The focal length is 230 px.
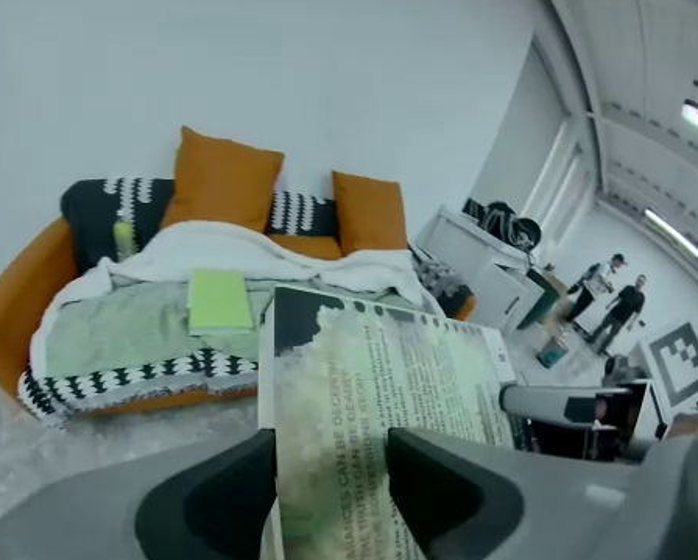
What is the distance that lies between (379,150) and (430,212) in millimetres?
619

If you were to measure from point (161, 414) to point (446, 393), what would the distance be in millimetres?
685

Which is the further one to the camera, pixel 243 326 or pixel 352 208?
pixel 352 208

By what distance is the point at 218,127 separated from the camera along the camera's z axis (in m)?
0.738

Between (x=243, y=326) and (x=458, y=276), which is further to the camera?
(x=458, y=276)

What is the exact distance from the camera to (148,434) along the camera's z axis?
382 mm

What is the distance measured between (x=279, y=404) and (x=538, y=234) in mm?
2295

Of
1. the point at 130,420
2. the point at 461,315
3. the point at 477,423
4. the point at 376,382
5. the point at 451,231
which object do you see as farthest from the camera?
the point at 451,231

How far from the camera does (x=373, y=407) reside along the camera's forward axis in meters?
0.099

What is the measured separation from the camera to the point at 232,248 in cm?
70.4

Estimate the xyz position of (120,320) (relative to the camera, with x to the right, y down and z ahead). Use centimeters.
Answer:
(-54.9, 7.9, 41.3)

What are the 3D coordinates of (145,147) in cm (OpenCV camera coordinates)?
(-71.2, -50.9, 62.8)

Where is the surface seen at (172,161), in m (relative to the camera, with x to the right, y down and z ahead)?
(-0.642, -0.466, 0.707)

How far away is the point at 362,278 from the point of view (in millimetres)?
959

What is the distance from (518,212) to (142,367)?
3553 millimetres

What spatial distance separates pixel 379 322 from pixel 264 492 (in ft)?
0.301

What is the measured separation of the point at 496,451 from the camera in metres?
0.056

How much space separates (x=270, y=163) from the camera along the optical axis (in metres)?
0.803

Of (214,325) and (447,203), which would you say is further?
(447,203)

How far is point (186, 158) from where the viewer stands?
63.9 centimetres

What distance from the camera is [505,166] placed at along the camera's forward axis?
2.027 meters

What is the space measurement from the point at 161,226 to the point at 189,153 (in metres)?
0.260

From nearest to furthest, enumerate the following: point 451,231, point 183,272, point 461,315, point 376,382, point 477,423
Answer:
point 376,382 < point 477,423 < point 183,272 < point 461,315 < point 451,231
